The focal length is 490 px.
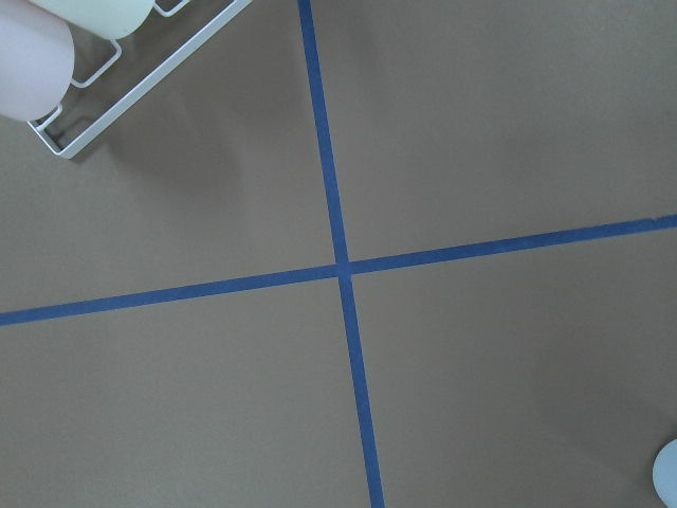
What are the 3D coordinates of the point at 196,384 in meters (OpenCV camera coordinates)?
(-0.112, 0.100, 0.385)

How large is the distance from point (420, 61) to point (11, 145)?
1.105ft

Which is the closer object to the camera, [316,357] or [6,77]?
[6,77]

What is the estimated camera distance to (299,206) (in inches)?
15.09

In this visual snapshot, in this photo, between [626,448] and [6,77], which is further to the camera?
[626,448]

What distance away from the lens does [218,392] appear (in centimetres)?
38.4

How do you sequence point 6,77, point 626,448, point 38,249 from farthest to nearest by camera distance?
point 38,249 → point 626,448 → point 6,77

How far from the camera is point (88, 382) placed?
0.39 meters

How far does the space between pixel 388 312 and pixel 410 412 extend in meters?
0.08

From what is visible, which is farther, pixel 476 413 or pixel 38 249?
pixel 38 249

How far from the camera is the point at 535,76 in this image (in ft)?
1.23

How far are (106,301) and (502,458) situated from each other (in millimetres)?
330

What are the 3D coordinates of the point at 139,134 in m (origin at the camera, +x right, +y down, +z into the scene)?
(-0.160, -0.097, 0.393)

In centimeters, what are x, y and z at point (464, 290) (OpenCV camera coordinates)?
(9.5, 2.6, 37.3)

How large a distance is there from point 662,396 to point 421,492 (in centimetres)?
19.2

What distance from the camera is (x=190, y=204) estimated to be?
38.9 centimetres

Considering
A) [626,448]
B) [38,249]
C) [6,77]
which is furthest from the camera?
[38,249]

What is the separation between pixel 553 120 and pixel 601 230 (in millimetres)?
90

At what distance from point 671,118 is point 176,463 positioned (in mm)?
461

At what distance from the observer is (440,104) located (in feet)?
1.24

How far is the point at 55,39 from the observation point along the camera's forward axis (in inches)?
11.69

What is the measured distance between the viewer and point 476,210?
0.37 meters

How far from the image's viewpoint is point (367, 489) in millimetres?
374
